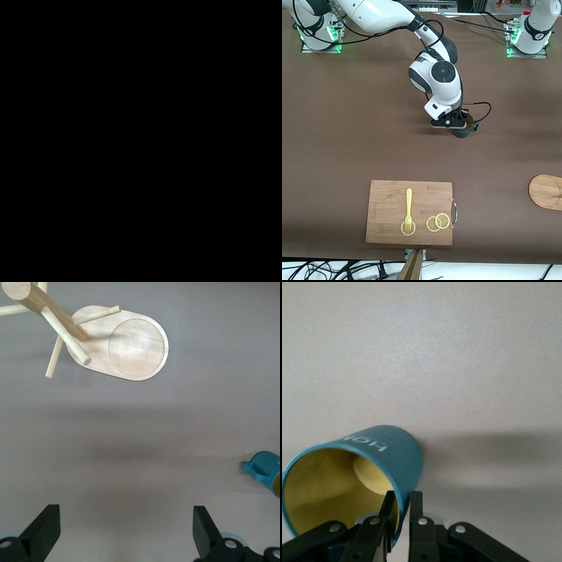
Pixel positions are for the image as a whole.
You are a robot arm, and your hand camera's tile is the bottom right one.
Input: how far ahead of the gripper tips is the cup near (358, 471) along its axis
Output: It's 7.1 centimetres.
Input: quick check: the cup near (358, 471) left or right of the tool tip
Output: Left, I think.
